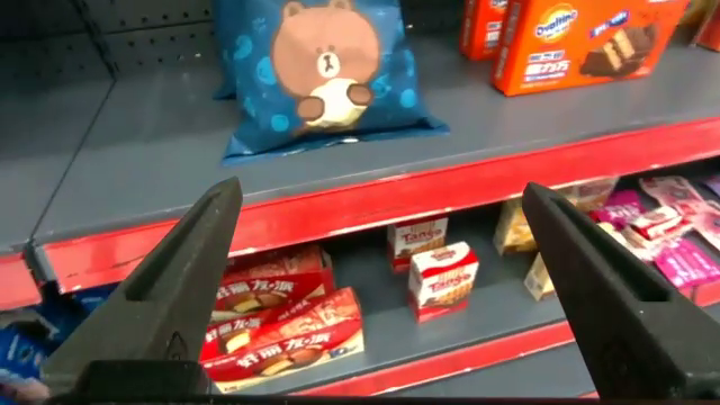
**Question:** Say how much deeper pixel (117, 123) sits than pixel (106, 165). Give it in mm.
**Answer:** Estimated 52 millimeters.

